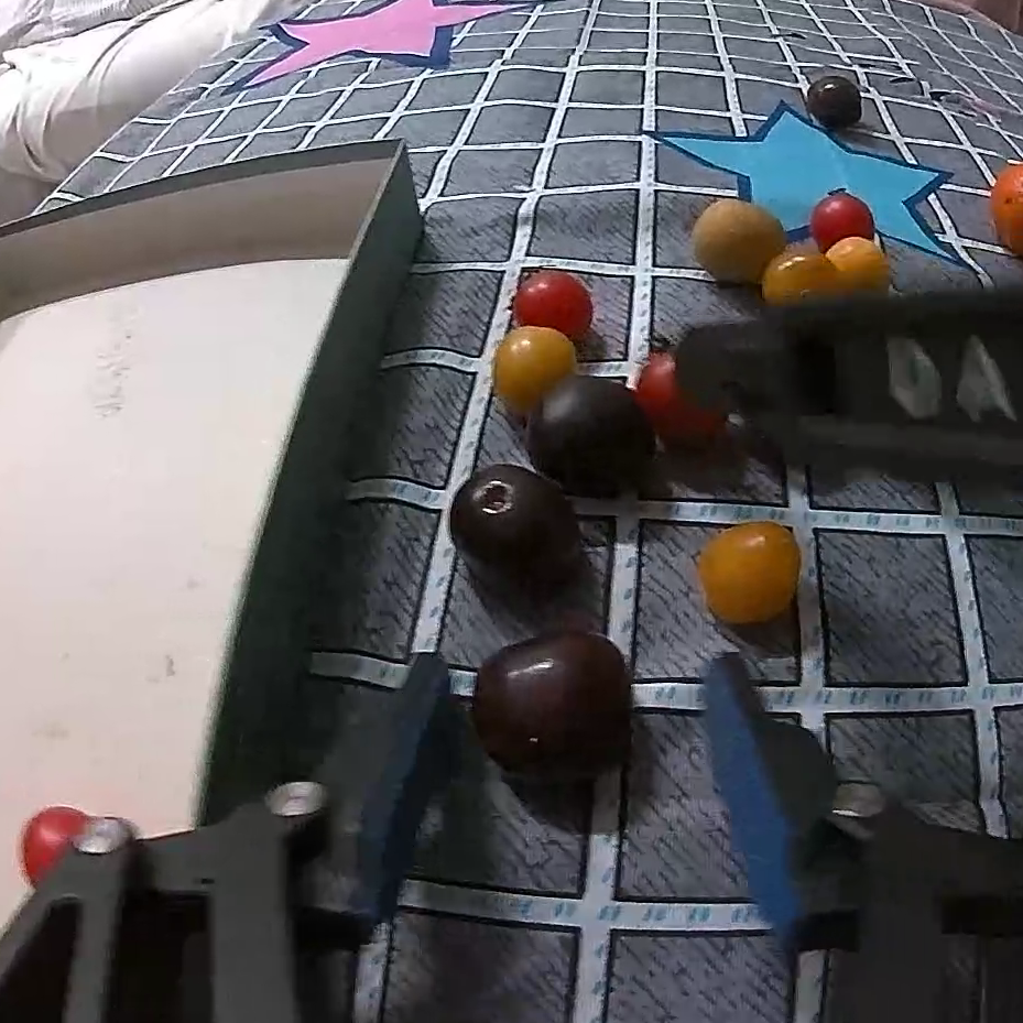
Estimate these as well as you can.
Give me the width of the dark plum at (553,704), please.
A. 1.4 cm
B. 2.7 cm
B

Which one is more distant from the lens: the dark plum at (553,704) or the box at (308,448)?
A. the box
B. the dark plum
A

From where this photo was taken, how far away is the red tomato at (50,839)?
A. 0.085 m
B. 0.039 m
A

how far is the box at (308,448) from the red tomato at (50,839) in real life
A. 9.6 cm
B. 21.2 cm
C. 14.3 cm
A

